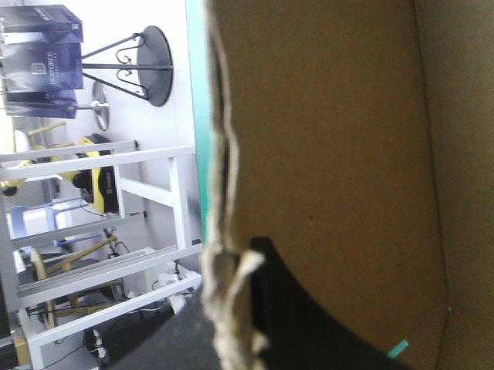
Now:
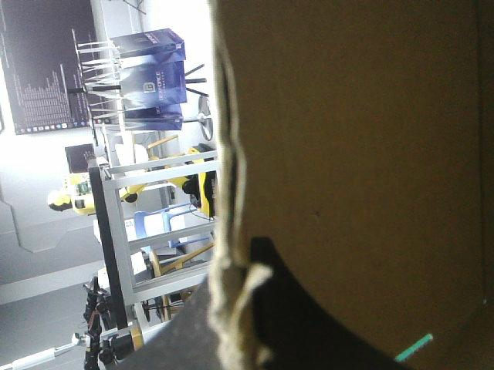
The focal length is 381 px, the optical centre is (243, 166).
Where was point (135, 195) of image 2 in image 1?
[14, 188]
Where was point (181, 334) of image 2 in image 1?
on the gripper
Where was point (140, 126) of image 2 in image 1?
[25, 110]
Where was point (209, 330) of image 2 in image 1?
on the gripper
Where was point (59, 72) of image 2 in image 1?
out of view
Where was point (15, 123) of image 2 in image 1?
out of view
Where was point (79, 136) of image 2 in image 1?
out of view
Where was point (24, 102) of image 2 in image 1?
out of view
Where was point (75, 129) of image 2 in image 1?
out of view
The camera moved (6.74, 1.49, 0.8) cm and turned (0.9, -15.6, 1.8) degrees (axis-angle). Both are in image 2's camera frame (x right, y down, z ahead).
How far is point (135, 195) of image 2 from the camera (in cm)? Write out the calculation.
Same point in image 1: (14, 188)
Lens distortion: small
Without the rotation = (14, 188) rotated by (-0.9, 15.6, -1.8) degrees = (139, 196)
Disparity in x = 139 - 135 = 4 px, too small to triangulate
Depth ≈ 571.2 cm
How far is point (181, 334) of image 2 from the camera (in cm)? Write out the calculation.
Same point in image 1: it moves with the camera, so can't triangulate
Depth ≈ 6.9 cm
